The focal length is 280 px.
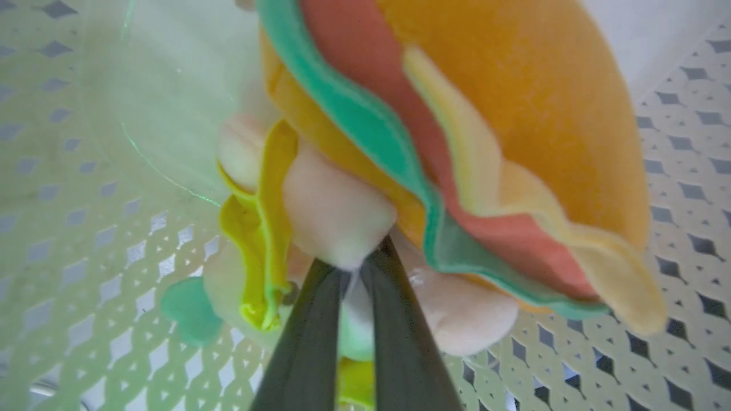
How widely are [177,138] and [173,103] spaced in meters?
0.017

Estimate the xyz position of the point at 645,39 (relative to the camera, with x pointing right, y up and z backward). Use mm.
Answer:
(114, 65, -104)

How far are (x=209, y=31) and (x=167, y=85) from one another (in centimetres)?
3.1

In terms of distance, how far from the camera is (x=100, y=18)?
9.5 centimetres

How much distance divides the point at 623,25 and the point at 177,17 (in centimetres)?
17.6

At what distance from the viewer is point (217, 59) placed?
0.373 feet

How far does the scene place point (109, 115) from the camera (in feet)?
0.375

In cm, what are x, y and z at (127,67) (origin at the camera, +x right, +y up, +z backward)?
(-9.4, 5.3, -10.9)

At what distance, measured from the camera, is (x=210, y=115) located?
0.418ft

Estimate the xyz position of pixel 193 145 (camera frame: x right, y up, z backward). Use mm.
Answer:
(-82, 26, -135)

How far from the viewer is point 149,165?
134 mm

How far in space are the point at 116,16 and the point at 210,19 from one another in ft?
0.106

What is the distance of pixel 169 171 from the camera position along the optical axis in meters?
0.139

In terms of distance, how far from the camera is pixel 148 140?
0.421 feet

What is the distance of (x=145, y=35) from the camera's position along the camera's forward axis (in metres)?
0.105

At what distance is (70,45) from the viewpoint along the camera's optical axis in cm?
9.4
